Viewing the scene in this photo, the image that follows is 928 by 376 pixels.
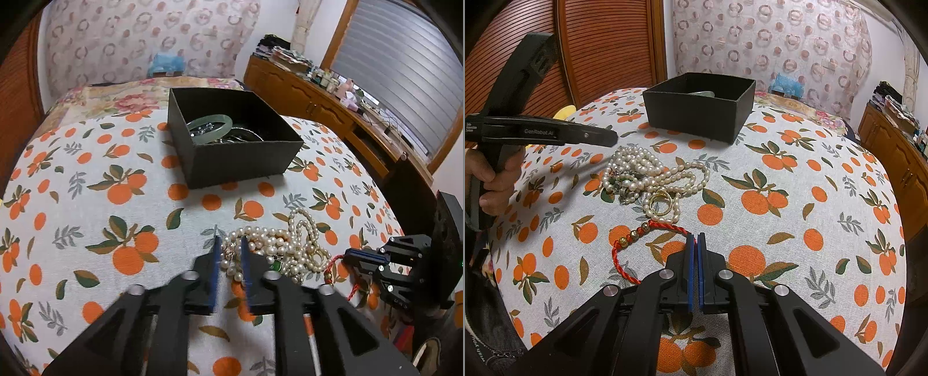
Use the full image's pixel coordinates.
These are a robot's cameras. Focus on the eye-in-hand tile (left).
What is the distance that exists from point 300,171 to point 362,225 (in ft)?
0.435

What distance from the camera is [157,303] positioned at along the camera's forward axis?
0.208 ft

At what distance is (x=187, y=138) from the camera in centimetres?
14.6

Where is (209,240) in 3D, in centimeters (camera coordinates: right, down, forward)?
(-1.9, 3.8, 15.0)

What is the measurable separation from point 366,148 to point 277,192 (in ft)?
3.937

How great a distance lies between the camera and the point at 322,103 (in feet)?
3.827

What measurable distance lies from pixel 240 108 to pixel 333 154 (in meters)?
0.213

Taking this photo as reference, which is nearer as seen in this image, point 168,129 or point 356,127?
point 168,129

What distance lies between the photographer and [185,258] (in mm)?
135

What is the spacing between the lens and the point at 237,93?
23.2 centimetres

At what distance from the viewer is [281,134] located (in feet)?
0.696

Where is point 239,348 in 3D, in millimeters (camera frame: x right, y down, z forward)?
(7, 116, 100)

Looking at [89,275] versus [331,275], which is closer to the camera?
[89,275]

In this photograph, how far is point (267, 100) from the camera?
5.596ft

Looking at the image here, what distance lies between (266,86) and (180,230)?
6.519 feet

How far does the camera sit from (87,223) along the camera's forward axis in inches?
4.83

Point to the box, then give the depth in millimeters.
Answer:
(240, 159), 167 millimeters

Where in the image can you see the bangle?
(210, 123)

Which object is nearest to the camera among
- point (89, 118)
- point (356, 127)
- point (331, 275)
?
point (331, 275)
